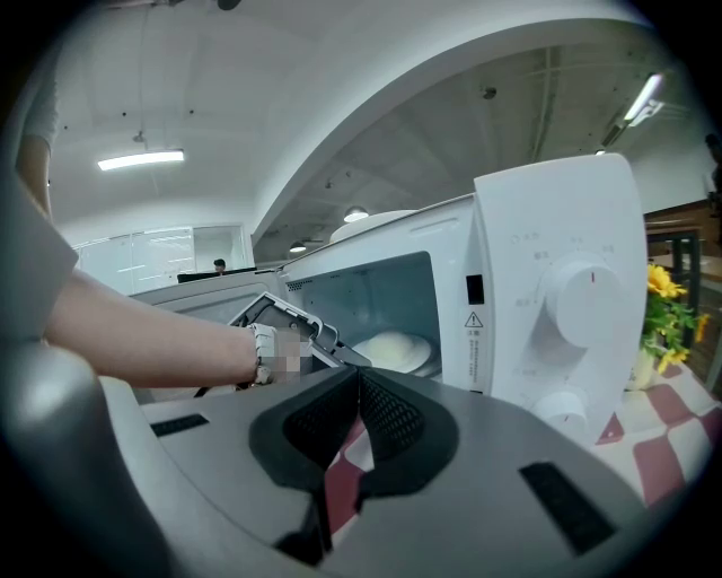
The point at (204, 303) from the point at (384, 330), distance? [inches] Answer in a sentence. The real-world distance between the point at (204, 303) and the point at (384, 330) is approximately 17.0 inches.
The point at (288, 151) from the point at (483, 236), distance? [inches] Answer in a sentence. The real-world distance between the point at (288, 151) and the point at (483, 236) is approximately 92.7 inches.
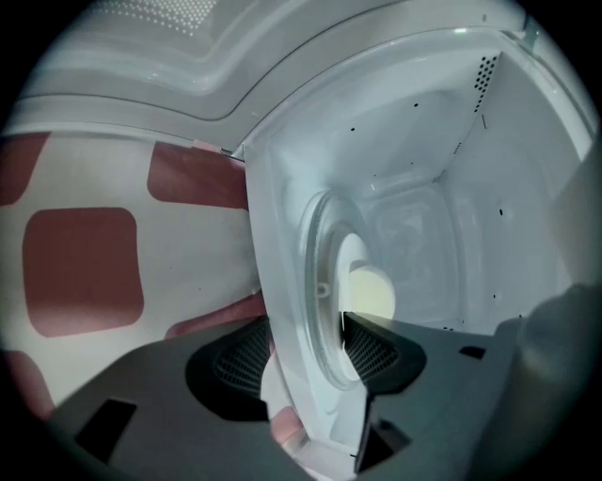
The point at (291, 260) from the point at (180, 204), distance? [inches] Answer in a sentence. The real-world distance between the point at (291, 260) and the point at (180, 204) is approximately 3.4 inches.
The point at (310, 193) from the point at (178, 297), distance? [inches] Answer in a sentence. The real-world distance between the point at (310, 193) and the point at (178, 297) is approximately 5.0 inches.
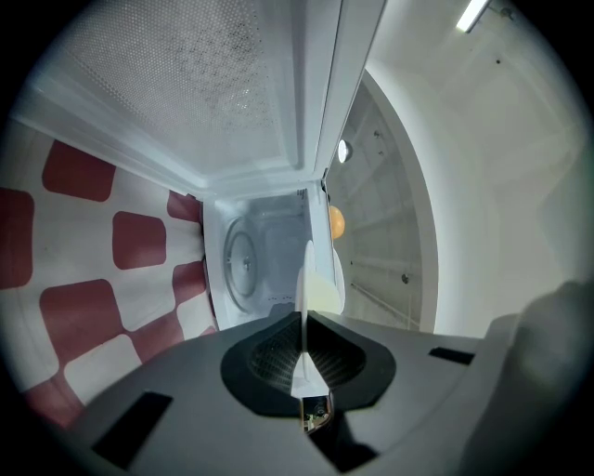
The point at (380, 274) from the point at (179, 151), distance? [inches] Answer in a sentence. The real-world distance between the point at (380, 274) and the point at (179, 151) is approximately 174.5 inches.
The point at (326, 138) from the point at (370, 135), distance? [inches] Answer in a sentence. The real-world distance between the point at (326, 138) and the point at (370, 135) is approximately 163.3 inches.
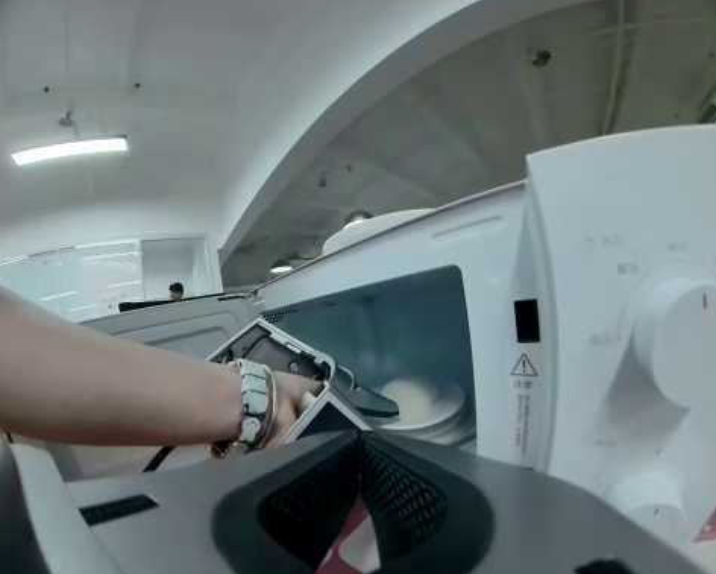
The point at (222, 333) from the point at (240, 166), distance? [inches] Answer in a sentence. The real-world distance between the point at (222, 333) and the point at (240, 166) is approximately 108.0 inches.
The point at (326, 186) from the point at (508, 251), distance? [inches] Answer in a sentence. The real-world distance between the point at (326, 186) and the point at (508, 251) is approximately 164.6 inches.
